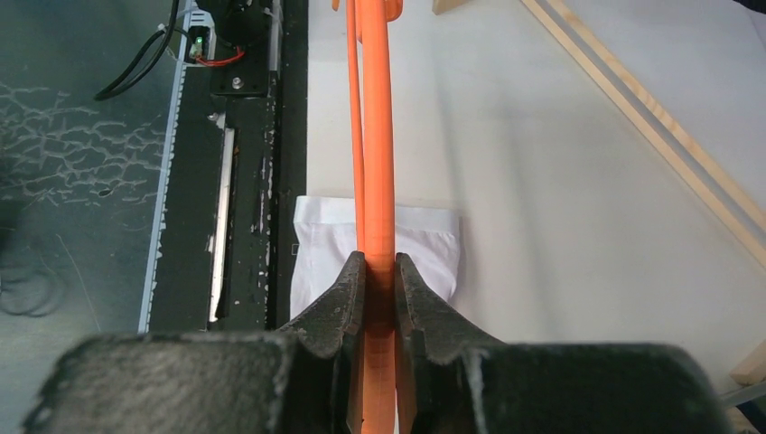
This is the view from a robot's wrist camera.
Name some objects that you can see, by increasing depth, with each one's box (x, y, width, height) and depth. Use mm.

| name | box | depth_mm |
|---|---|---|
| white folded cloth | [291, 196, 170, 122] | 423 |
| wooden frame | [521, 0, 245, 268] | 481 |

